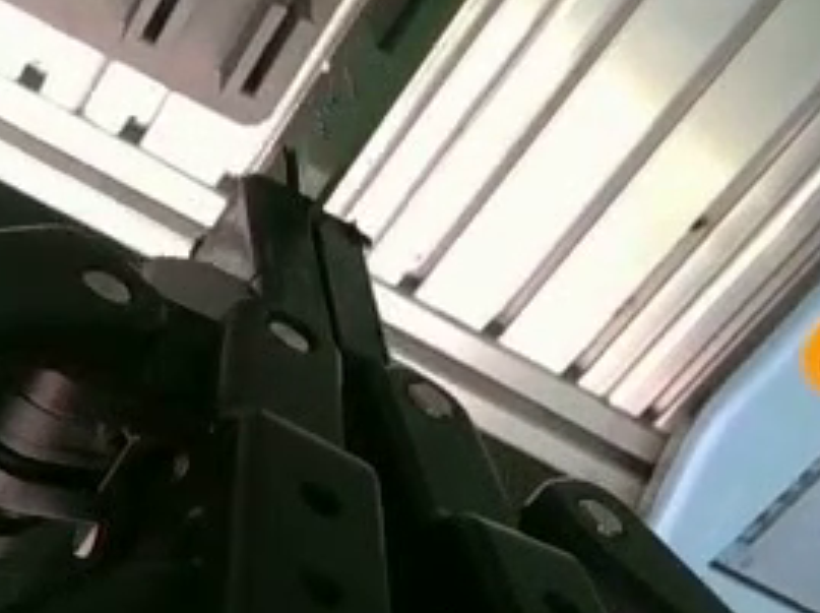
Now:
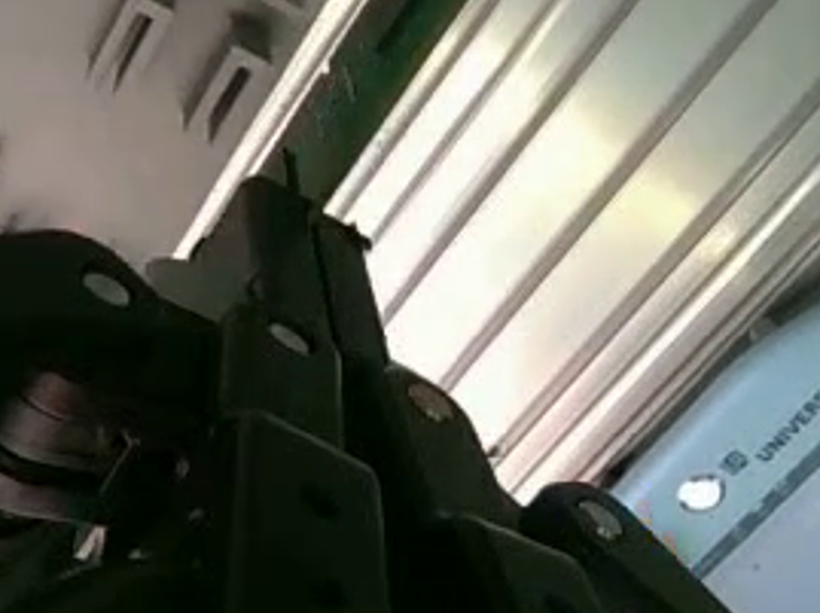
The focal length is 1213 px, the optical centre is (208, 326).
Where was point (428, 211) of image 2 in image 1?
out of view
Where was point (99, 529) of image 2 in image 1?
moved
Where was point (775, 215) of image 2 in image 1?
out of view
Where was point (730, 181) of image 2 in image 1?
out of view
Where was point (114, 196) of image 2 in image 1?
out of view
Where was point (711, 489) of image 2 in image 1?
out of view
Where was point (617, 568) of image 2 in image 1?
on the gripper
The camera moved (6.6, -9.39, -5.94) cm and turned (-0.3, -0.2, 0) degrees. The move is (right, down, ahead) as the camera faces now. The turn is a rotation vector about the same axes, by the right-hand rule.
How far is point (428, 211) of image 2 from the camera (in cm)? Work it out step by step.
In image 1: out of view, so can't triangulate
Depth ≈ 44.6 cm
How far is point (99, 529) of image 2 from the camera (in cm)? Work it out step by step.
In image 1: it moved, so can't triangulate
Depth ≈ 11.5 cm
